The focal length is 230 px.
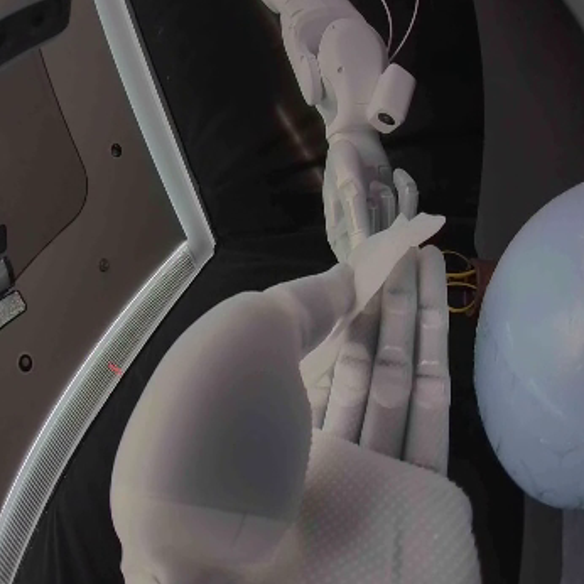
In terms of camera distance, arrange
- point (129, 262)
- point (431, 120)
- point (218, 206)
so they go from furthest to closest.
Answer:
point (218, 206)
point (129, 262)
point (431, 120)

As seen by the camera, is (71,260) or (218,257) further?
(218,257)

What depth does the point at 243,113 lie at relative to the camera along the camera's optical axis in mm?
1093

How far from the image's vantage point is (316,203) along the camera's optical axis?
4.147 ft

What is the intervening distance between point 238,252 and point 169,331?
2.094 ft

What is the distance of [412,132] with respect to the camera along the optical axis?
0.88 metres

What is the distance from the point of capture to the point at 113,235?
40.48 inches

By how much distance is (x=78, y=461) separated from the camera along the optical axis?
2.465ft

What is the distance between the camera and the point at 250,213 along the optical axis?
1.44 meters

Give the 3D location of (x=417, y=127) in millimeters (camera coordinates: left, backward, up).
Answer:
(-567, -861, 598)

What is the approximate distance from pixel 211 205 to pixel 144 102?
2.378 feet

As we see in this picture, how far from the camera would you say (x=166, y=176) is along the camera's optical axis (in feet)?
4.14

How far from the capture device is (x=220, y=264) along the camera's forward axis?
5.065ft

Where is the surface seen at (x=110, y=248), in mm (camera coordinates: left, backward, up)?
(998, -1018, 219)

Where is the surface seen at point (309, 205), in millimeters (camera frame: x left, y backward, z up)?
(-104, -1285, 399)

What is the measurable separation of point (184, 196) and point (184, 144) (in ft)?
0.93

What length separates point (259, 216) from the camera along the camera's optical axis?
1440mm

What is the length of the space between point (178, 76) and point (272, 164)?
74.2 centimetres

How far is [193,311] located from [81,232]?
2.435ft

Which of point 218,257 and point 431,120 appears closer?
point 431,120

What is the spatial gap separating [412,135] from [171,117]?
1380 mm

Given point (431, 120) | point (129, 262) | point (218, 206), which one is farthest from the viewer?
point (218, 206)

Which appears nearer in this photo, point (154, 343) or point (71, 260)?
point (71, 260)
